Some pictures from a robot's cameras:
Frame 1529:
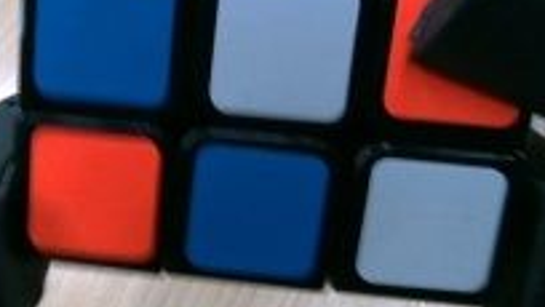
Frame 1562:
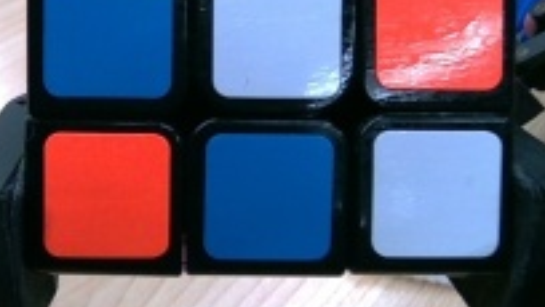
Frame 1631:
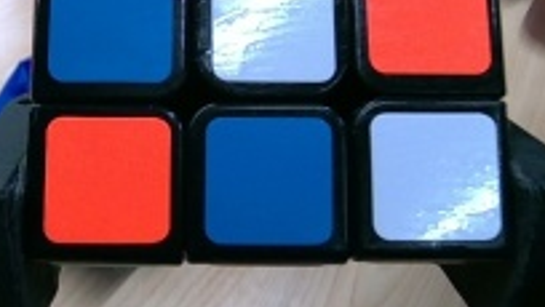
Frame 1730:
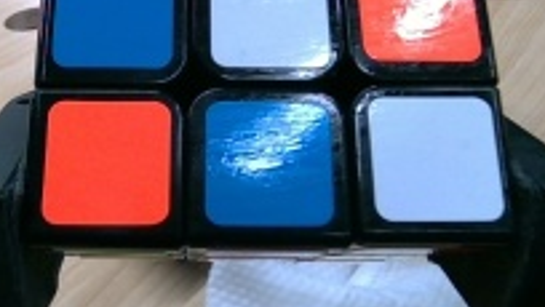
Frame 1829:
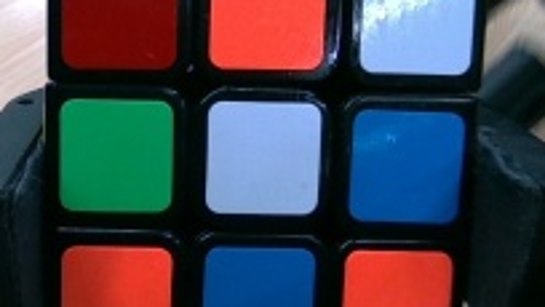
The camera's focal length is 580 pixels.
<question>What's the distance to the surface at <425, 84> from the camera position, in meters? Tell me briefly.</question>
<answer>I'd estimate 0.083 meters.</answer>
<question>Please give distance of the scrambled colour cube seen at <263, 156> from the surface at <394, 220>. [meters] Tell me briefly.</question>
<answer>The distance is about 0.020 meters.</answer>
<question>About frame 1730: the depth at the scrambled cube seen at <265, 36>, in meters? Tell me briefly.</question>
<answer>The camera is 0.082 meters from the scrambled cube seen at <265, 36>.</answer>
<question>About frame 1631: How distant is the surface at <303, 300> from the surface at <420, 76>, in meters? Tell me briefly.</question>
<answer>Around 0.168 meters.</answer>
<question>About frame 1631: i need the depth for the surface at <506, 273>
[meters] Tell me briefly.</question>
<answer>The surface at <506, 273> sits about 0.085 meters away.</answer>
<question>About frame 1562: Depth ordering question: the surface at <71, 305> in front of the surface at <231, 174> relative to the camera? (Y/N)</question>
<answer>N</answer>
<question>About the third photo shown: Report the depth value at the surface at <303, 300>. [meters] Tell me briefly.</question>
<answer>The depth is 0.235 meters.</answer>
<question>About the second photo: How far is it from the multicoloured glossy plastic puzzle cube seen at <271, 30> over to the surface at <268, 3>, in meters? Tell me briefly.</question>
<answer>They're about 0.003 meters apart.</answer>
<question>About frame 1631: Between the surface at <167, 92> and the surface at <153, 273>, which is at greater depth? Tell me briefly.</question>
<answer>Probably the surface at <153, 273>.</answer>
